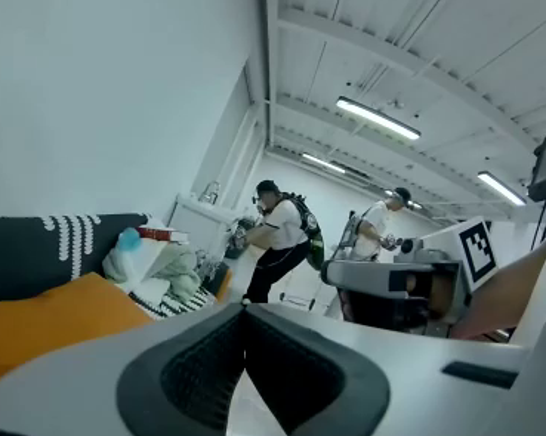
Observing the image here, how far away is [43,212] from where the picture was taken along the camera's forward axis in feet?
1.867

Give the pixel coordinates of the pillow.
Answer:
(46,318)

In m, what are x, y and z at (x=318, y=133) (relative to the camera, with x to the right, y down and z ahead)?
(0.982, -1.738, 4.433)

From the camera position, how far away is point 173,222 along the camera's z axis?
1.747m

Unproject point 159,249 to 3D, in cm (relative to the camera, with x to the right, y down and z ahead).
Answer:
(-54.7, 16.0, 99.1)

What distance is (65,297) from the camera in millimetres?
470

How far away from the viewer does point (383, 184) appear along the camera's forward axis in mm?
4825

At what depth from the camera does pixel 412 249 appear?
0.254 m

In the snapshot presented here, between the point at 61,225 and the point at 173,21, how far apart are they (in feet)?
3.591

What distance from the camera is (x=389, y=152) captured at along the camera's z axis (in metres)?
4.033

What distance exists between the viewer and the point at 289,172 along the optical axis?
15.688ft

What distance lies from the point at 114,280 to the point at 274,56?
2866 mm

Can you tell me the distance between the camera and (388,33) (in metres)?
1.622

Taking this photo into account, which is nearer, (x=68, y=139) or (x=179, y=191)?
(x=68, y=139)

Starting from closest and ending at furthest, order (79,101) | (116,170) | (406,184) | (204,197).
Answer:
1. (79,101)
2. (116,170)
3. (204,197)
4. (406,184)

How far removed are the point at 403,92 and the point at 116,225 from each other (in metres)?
3.257

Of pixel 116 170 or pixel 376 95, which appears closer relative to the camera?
pixel 116 170

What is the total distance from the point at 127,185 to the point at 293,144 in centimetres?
412.6
